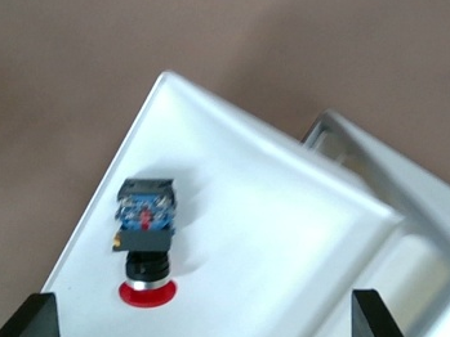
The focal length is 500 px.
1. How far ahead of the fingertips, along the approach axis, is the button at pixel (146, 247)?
Around 148mm to go.
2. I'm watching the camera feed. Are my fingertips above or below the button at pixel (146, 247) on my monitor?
The fingertips appear below the button at pixel (146, 247) in the camera image.
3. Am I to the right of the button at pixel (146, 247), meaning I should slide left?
Yes.
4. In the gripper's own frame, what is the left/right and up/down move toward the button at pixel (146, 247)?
It's 46mm left and 39mm down in the gripper's frame.
